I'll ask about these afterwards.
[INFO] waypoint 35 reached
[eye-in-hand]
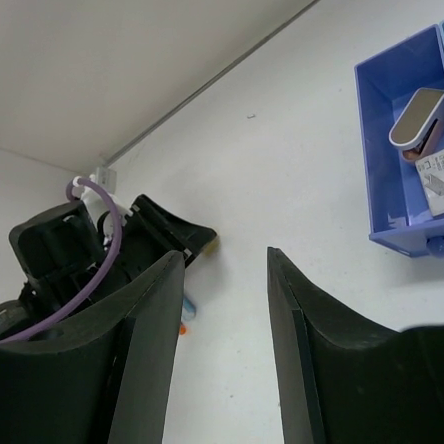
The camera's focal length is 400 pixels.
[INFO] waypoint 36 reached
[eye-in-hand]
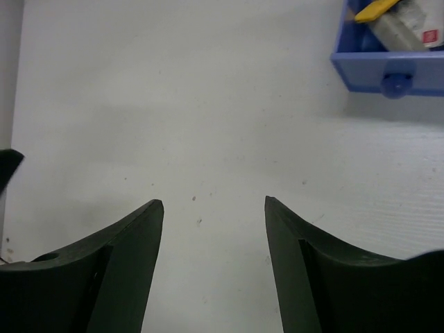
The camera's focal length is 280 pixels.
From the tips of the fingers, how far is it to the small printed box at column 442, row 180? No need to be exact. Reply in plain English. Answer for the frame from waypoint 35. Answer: The straight-line distance between the gripper tips and the small printed box at column 442, row 180 is 25 centimetres.
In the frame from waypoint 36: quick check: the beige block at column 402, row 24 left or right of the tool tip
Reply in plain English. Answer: The lateral correction needed for the beige block at column 402, row 24 is to the right.
